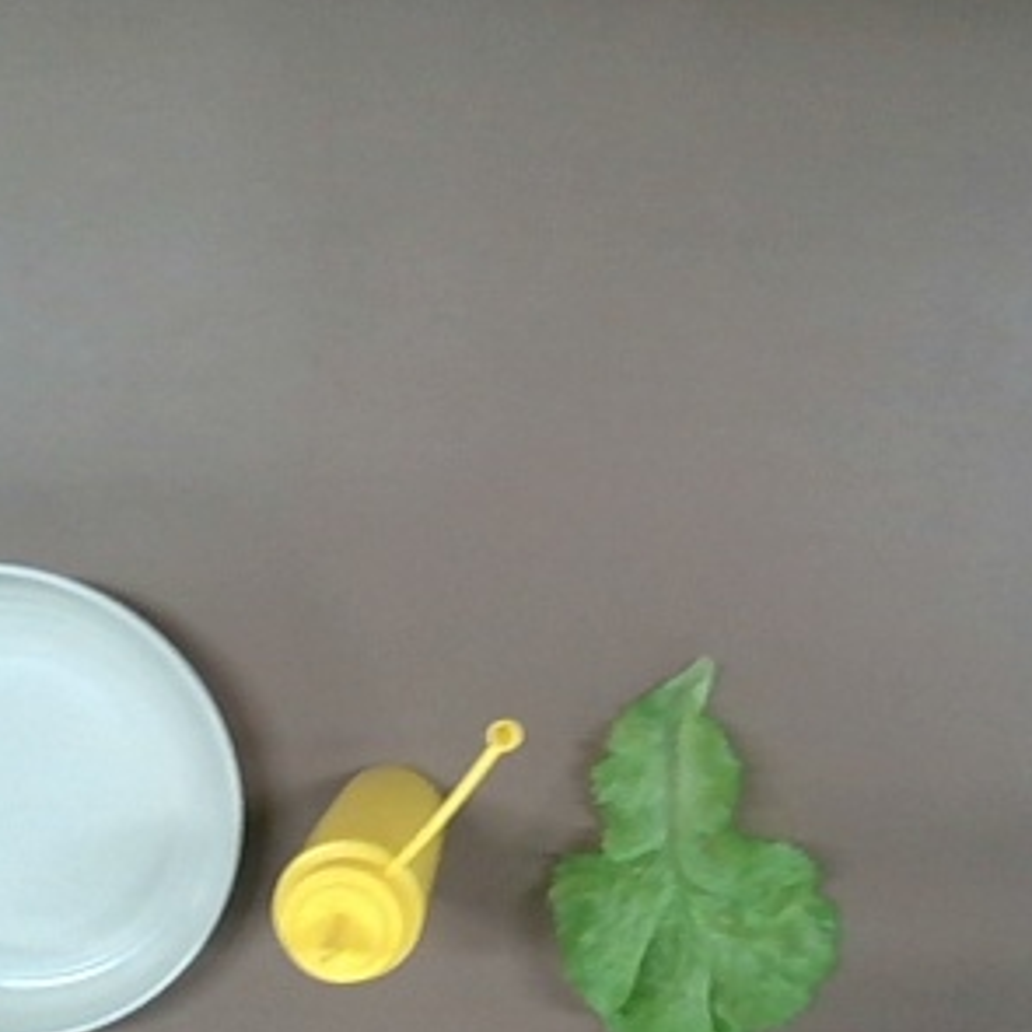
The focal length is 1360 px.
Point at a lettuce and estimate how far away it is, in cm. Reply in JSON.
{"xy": [694, 925], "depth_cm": 56.7}
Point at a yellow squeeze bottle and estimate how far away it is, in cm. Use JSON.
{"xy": [355, 890], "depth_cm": 42.0}
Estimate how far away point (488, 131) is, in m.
0.528
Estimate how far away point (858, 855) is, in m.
0.579
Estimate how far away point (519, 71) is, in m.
0.525
